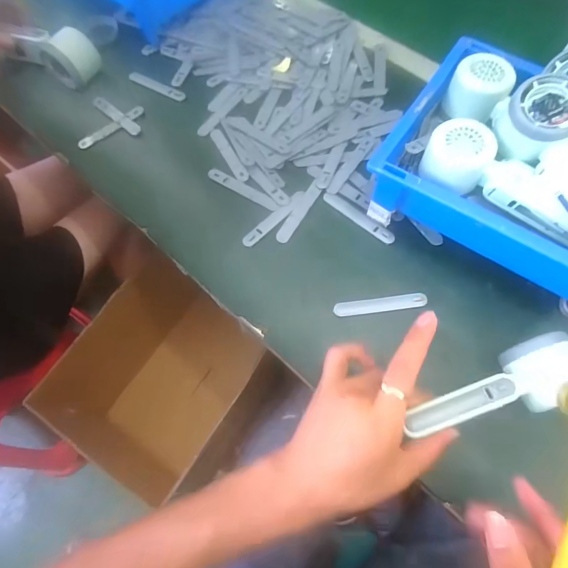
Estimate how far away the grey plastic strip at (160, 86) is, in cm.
51.0
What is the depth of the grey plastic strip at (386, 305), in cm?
37.9
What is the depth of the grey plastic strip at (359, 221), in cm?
42.0
